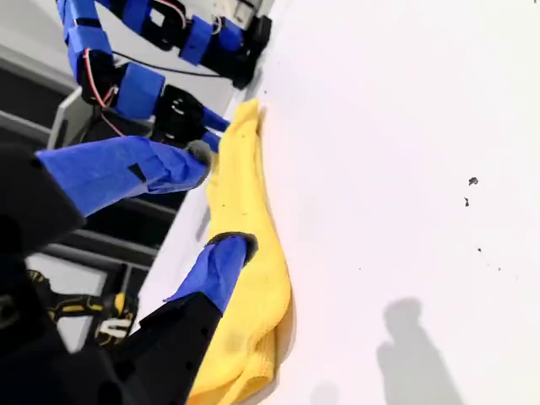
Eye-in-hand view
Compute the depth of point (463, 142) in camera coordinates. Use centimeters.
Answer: 16.1 cm
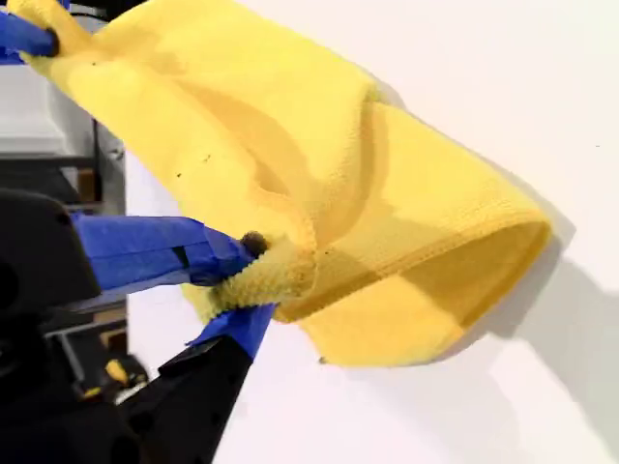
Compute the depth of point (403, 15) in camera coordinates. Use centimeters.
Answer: 22.7 cm
